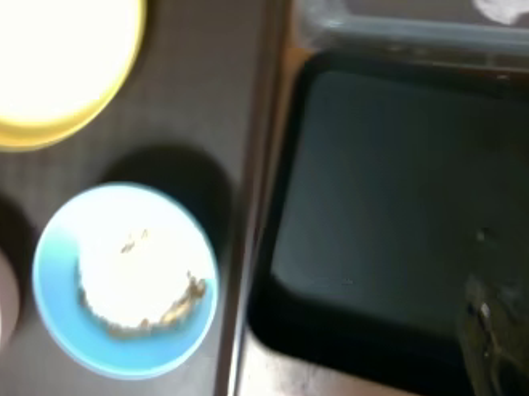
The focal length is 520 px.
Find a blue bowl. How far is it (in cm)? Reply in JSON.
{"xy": [114, 206], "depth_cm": 35.3}
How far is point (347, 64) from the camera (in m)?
0.332
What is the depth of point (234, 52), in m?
0.349
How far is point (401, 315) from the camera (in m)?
0.335
